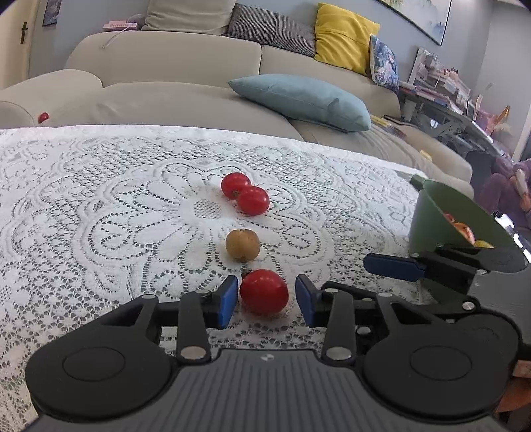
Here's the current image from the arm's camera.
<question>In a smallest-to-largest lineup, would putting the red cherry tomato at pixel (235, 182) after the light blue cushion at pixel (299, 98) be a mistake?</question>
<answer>yes</answer>
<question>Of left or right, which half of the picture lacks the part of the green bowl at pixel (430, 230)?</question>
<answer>left</answer>
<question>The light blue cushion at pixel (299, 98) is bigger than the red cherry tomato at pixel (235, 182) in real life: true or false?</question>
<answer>true</answer>
